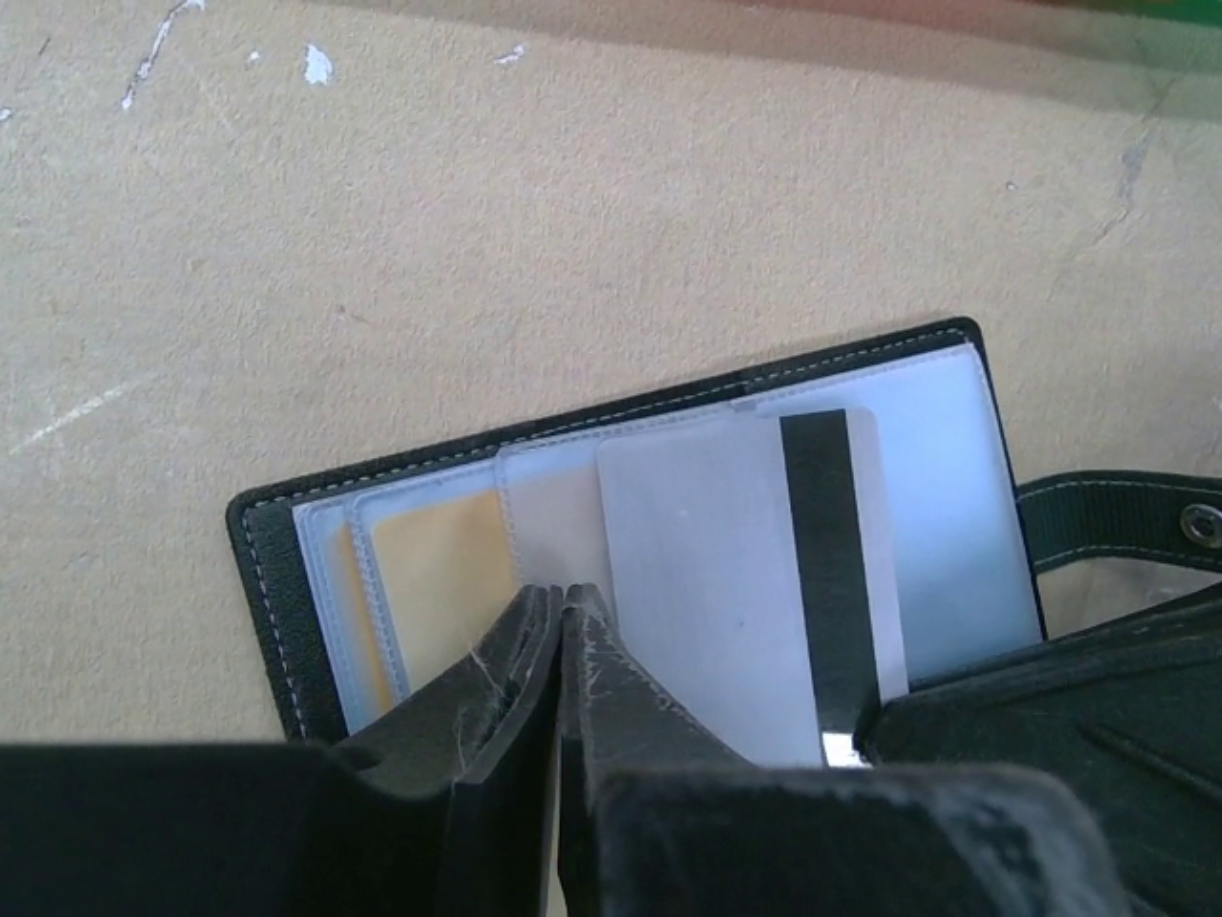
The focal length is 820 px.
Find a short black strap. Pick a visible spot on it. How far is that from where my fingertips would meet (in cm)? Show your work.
Where the fingertips would meet: at (561, 605), depth ≈ 14.8 cm
Short black strap: at (1179, 520), depth ≈ 17.5 cm
Forward = object depth − fingertip depth = 17.5 − 14.8 = 2.7 cm
Right of the fingertips ≈ 13.2 cm
Down from the fingertips ≈ -1.3 cm
Distance = √(forward² + right² + down²) = √(2.7² + 13.2² + (-1.3)²) = 13.5 cm
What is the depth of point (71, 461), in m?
0.142
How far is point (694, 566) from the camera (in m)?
0.157
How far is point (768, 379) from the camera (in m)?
0.168
